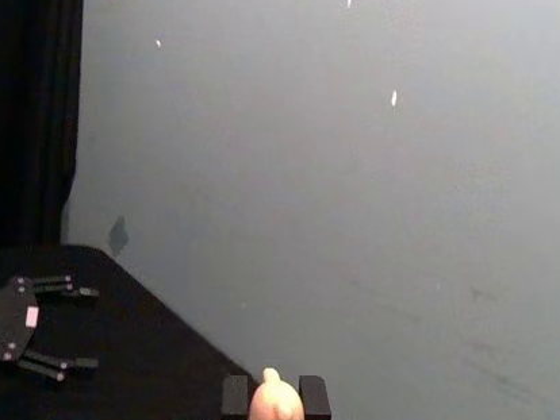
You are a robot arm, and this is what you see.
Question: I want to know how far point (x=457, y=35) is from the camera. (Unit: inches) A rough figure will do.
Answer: 18 inches

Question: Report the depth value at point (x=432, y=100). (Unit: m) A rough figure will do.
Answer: 0.48 meters

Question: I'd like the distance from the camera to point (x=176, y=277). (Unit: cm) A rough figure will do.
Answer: 78 centimeters

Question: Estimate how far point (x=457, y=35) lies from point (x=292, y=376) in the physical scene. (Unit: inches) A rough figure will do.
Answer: 16 inches

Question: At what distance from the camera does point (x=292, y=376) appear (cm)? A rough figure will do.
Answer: 61 centimeters

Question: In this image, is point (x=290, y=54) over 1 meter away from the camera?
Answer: no

